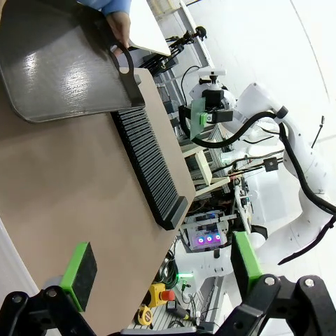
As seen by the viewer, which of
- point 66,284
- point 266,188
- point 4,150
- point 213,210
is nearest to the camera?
point 66,284

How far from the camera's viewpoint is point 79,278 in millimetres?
119

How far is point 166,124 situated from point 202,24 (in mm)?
3418

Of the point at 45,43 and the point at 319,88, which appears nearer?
the point at 45,43

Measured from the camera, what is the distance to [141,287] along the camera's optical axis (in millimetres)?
587

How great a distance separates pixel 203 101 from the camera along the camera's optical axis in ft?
2.085

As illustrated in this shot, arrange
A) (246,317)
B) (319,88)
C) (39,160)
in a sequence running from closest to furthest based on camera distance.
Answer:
(246,317) < (39,160) < (319,88)

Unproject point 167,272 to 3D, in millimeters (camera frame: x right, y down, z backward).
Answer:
(2, 419, -961)

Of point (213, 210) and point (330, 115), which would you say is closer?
point (213, 210)

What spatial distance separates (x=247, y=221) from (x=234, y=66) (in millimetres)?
2470

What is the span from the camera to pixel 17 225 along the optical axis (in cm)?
34.1

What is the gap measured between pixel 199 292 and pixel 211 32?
12.460 feet

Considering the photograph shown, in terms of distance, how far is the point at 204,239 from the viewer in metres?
3.034

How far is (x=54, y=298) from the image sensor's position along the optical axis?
95 mm

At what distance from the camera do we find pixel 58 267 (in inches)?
15.29

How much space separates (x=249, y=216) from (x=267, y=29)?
2.887 meters

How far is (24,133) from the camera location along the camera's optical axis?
1.308 feet

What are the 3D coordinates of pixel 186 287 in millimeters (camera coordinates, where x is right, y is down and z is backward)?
(83, 504, -994)

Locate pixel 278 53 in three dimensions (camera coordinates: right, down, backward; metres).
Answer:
(1.783, -1.826, -3.528)

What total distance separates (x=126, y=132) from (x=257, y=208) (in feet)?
8.008

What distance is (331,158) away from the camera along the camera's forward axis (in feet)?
12.709

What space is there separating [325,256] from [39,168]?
3.859m

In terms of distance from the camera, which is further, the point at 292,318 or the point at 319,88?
the point at 319,88
